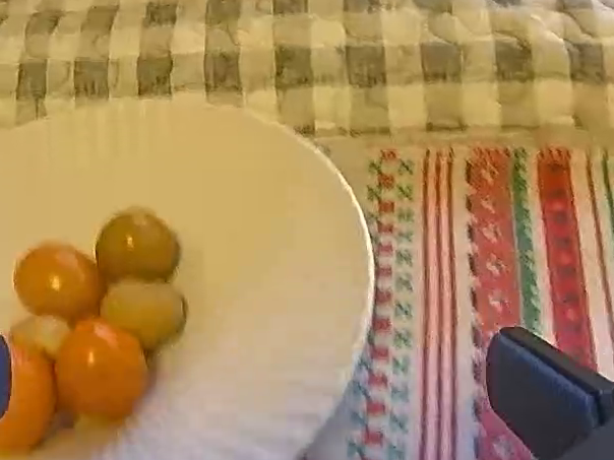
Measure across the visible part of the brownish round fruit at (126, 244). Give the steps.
True span ~ 3.0 cm
Opposite edges: (96, 245), (178, 243)
Apparent span = sqrt((178 - 96)**2 + (245 - 243)**2) = 82 px
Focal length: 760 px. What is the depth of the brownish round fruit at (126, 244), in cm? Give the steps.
Depth = focal length * true span / apparent span = 760 * 3.0 / 82 = 27.8 cm
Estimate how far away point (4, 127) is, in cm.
33.9
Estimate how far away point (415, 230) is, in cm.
28.4
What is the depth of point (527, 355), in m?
0.114
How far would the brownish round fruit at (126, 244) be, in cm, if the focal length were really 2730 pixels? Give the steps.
Depth = focal length * true span / apparent span = 2730 * 3.0 / 82 = 99.9 cm
